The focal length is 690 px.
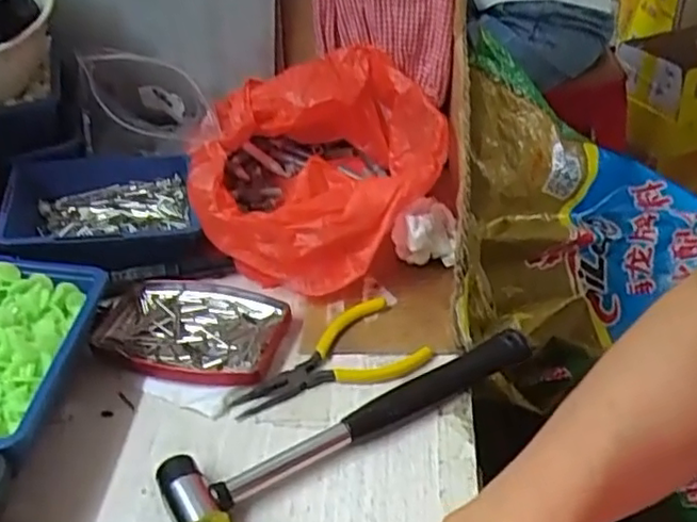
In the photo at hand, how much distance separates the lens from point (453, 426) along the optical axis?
399 mm

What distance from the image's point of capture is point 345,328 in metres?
0.461

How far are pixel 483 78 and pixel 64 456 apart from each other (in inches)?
21.99

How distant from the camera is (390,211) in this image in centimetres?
47.6

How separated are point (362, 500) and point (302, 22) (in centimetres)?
52.9

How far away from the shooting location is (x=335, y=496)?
36.5cm

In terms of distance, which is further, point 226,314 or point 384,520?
point 226,314

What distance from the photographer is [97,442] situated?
408mm

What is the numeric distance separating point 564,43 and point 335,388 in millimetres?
955

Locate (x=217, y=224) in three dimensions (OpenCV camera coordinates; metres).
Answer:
(-0.090, -0.025, 0.475)

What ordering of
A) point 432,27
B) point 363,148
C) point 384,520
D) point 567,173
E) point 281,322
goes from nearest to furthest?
point 384,520 < point 281,322 < point 432,27 < point 363,148 < point 567,173

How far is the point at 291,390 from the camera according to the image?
1.386 ft

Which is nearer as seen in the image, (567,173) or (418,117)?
(418,117)

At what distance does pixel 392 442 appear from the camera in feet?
1.279

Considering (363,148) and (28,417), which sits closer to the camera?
(28,417)

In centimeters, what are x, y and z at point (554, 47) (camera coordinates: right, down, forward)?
(35.1, -36.4, 116.8)

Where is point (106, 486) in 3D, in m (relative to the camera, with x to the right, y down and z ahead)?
(-0.136, 0.126, 0.385)

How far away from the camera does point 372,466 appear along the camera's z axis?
0.381 m

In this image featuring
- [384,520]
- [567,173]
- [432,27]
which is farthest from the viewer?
[567,173]

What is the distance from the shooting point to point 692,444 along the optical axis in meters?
0.311

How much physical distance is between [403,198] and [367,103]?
117 millimetres

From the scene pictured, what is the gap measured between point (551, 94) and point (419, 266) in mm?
795

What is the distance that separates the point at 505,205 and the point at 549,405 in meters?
0.238
